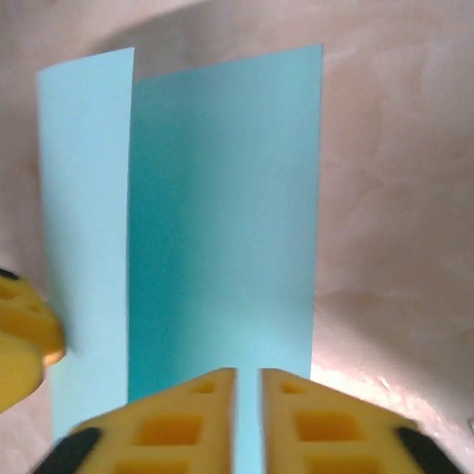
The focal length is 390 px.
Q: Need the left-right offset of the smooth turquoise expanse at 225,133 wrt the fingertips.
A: left 7 mm
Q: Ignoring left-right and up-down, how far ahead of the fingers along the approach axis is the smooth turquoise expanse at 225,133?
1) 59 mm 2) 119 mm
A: 1)
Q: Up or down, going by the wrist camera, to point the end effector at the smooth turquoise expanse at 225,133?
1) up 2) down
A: 1)
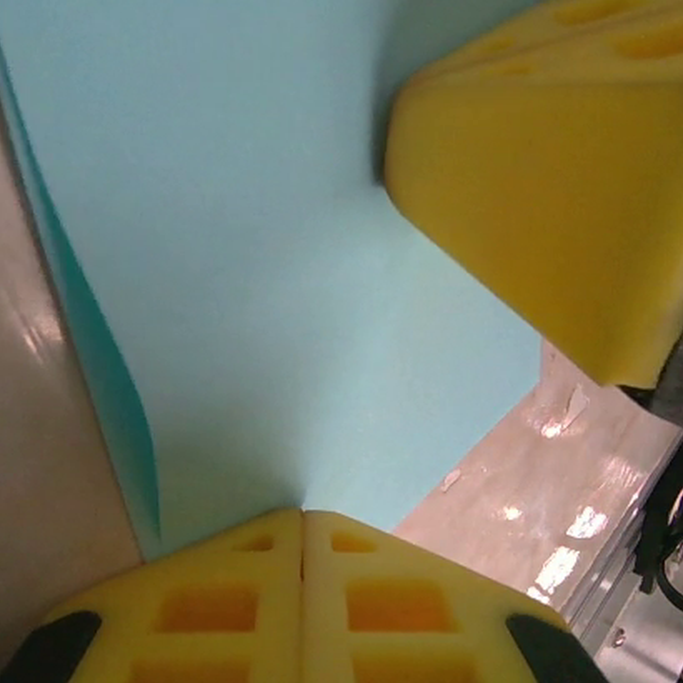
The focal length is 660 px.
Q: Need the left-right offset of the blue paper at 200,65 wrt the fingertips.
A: left 10 mm
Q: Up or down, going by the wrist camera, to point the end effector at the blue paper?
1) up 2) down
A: 1)
